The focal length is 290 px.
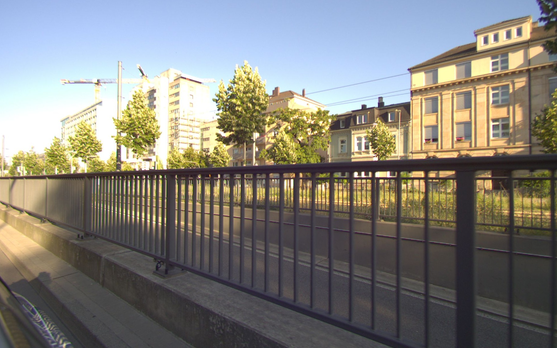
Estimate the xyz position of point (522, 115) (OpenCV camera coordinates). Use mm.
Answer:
(26428, -6136, 32209)

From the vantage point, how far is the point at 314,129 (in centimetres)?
4588

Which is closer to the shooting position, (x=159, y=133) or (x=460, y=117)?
(x=159, y=133)

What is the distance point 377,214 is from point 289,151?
20558 mm

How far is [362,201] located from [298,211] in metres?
11.5

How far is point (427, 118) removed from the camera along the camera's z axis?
1516 inches

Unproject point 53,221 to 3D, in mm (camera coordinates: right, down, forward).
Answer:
(-4901, 1010, 6293)

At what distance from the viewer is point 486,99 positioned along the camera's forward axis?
113 feet

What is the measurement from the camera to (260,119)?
12272 millimetres

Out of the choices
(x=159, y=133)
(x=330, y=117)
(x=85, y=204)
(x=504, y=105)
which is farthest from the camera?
(x=330, y=117)

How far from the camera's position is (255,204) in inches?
399

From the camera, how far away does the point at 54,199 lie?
556 cm

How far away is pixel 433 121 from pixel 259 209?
1415 inches

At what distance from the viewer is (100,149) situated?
2563cm

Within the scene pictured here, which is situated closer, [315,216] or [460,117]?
[315,216]

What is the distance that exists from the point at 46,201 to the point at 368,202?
16878mm

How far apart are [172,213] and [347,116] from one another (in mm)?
38592

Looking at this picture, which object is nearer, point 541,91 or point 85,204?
point 85,204

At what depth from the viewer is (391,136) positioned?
2191cm

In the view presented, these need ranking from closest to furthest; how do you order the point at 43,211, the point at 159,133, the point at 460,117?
the point at 43,211 → the point at 159,133 → the point at 460,117

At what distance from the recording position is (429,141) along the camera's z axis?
126ft

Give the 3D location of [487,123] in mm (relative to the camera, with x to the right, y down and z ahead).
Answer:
(24136, -5645, 34303)

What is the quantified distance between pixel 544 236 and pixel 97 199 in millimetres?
7094
